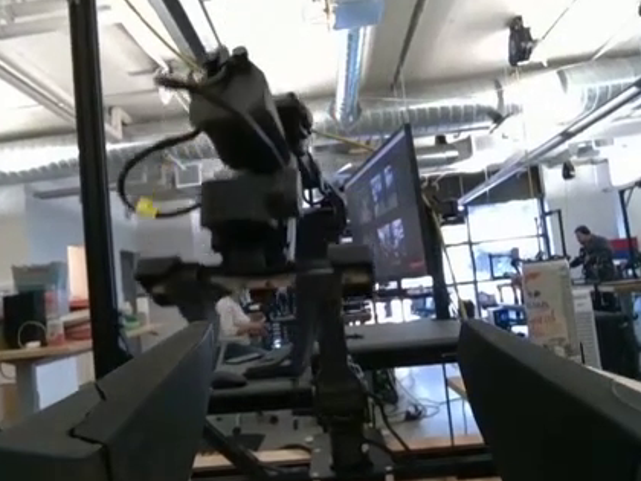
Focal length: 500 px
### Does the camera see the spot at (603,422) from a shorter distance than the spot at (469,434)?
A. No
B. Yes
B. Yes

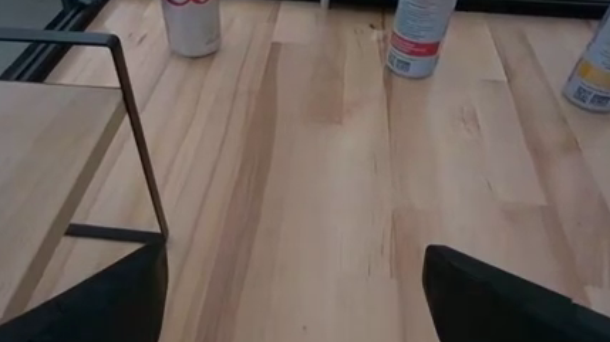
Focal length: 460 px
### Does the camera see the spot at (414,68) from a shorter distance than the spot at (27,87)?
A. Yes
B. No
B. No

